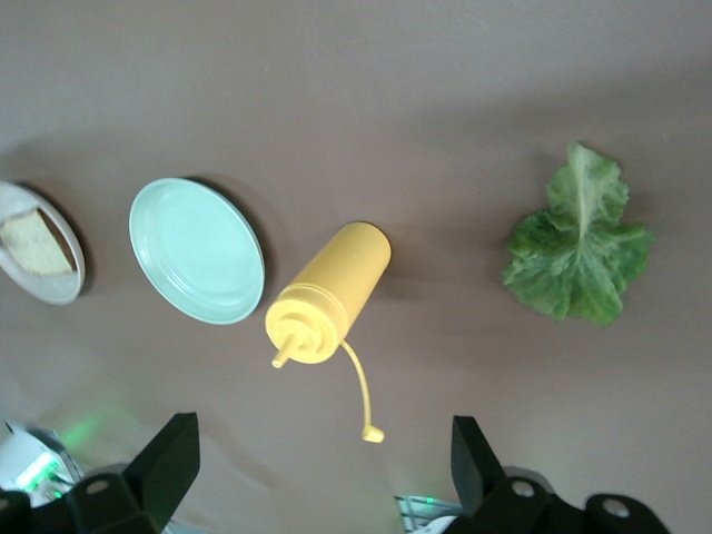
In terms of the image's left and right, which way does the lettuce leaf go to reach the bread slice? Left.
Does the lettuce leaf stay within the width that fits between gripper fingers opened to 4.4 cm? No.
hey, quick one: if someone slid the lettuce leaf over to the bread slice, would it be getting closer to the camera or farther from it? Farther.
